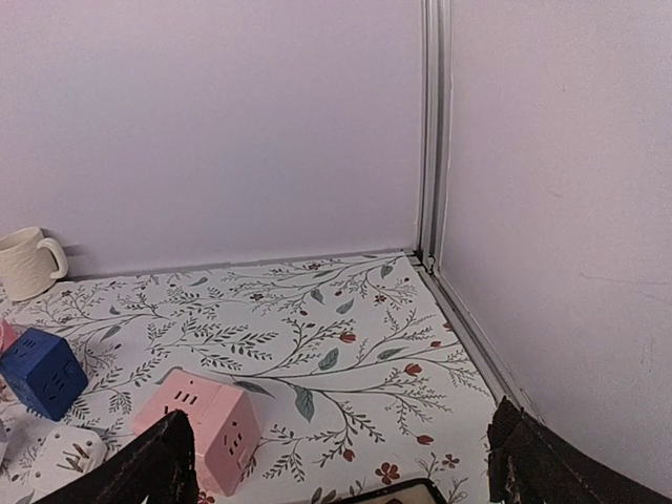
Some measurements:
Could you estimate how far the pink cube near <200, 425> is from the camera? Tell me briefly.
Around 0.184 m.
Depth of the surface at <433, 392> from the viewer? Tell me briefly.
It's about 0.274 m away.
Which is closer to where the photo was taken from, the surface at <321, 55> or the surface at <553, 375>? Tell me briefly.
the surface at <553, 375>
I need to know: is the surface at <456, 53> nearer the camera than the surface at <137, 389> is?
no
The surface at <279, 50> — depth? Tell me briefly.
0.396 m from the camera.
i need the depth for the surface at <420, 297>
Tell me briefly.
Depth: 0.397 m.
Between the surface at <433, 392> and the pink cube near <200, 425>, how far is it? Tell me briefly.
Approximately 0.185 m.
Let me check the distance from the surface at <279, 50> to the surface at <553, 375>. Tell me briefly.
Around 0.464 m, point to point.
